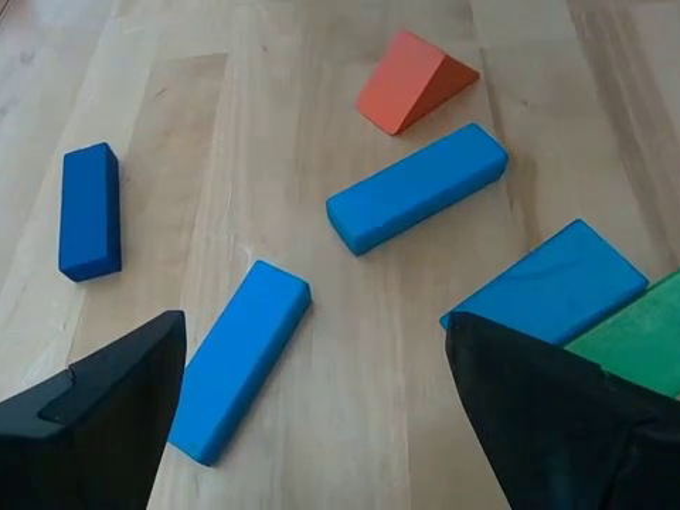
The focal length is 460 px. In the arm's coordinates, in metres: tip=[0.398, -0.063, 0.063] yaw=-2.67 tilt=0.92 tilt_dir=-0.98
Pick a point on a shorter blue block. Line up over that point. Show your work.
Shorter blue block: at (573, 282)
Going straight down, the gripper lands at: (329, 411)
Gap right in the picture ≈ 0.086 m
Gap up in the picture ≈ 0.035 m
Picture right, in the arm's axes = (cos(yaw), sin(yaw)) = (cos(-2.67), sin(-2.67)) = (-0.891, -0.454)
Picture up, in the arm's axes = (-sin(yaw), cos(yaw)) = (0.454, -0.891)
Move = gap right × picture right + gap up × picture up = 0.086 × (-0.891, -0.454) + 0.035 × (0.454, -0.891) = (-0.061, -0.070) m
New position = tip + move = (0.398, -0.063) + (-0.061, -0.070) = (0.337, -0.133) m
Distance to move = √((-0.061)² + (-0.070)²) = 0.093 m
Lined up to begin with (within 0.02 m)? 0.093 ≥ 0.02, so no
